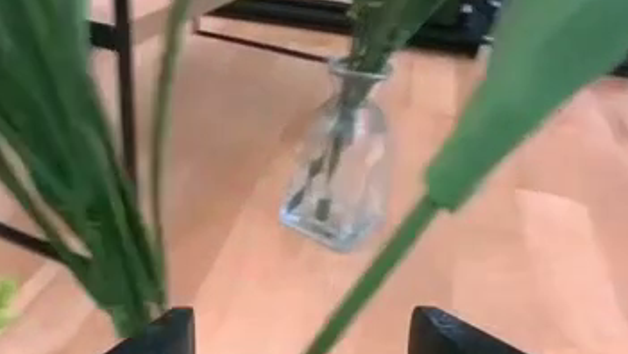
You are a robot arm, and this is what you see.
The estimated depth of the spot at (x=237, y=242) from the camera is 36.9 cm.
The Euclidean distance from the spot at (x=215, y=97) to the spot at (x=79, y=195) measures 46.6 cm.
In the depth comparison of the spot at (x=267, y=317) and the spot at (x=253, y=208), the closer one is the spot at (x=267, y=317).
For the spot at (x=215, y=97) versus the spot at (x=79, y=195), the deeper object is the spot at (x=215, y=97).
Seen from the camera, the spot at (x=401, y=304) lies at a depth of 34.0 cm.
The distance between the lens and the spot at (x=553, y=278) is 38.1 cm.
